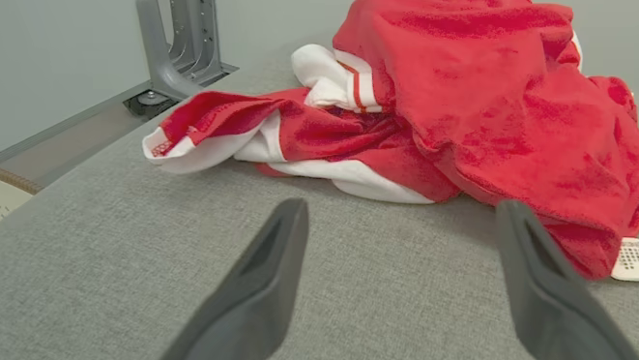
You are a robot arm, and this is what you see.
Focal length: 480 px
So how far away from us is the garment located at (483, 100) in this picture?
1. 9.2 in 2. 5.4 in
1.
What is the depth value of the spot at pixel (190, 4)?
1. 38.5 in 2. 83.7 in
1.
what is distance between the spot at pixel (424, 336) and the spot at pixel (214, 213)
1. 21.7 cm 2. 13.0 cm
2.
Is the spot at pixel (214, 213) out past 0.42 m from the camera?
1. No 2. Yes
1.
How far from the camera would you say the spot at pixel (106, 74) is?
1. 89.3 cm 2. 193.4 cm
1.
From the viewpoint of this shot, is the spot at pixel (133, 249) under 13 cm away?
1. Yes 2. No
2.
